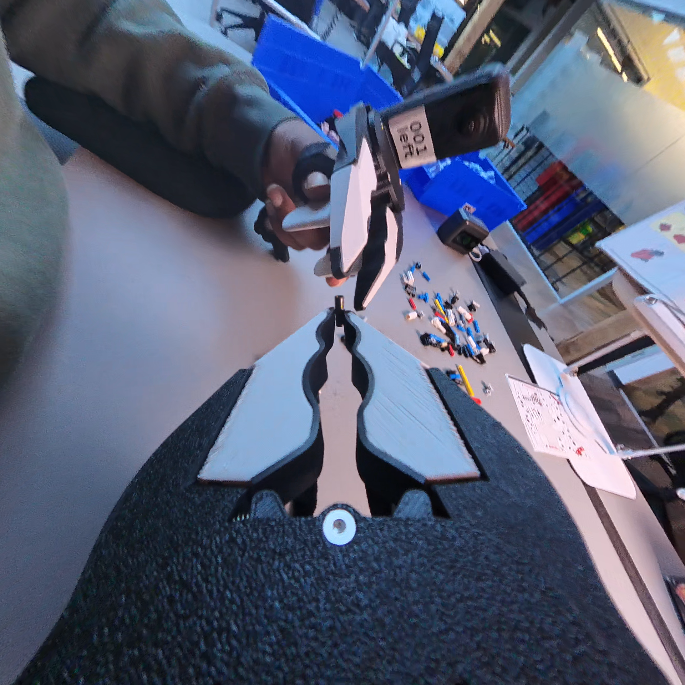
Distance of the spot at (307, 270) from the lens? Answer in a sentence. The camera sees the spot at (307, 270) at a depth of 30.4 centimetres.
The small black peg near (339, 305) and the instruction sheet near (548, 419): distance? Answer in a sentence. The small black peg near (339, 305) and the instruction sheet near (548, 419) are 40.7 centimetres apart.
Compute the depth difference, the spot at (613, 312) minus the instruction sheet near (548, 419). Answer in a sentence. The depth of the spot at (613, 312) minus the depth of the instruction sheet near (548, 419) comes out to 366.1 centimetres.
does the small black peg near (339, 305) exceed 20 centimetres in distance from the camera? No
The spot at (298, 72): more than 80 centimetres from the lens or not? No
